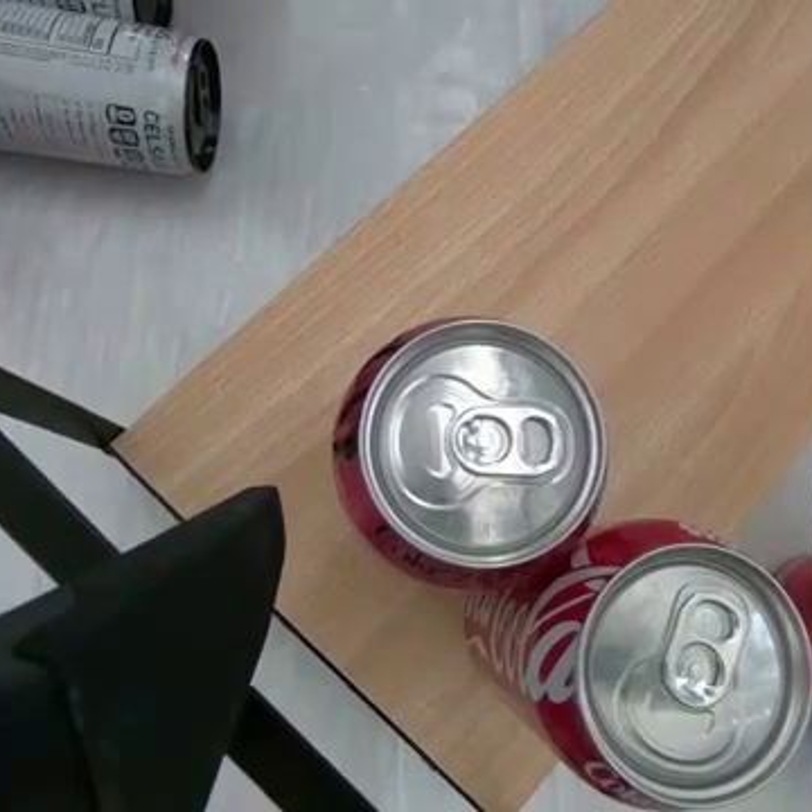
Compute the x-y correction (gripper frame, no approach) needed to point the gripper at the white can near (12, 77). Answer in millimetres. Left: 186 mm, up: 75 mm.
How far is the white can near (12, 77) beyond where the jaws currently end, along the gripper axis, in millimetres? 201 mm.
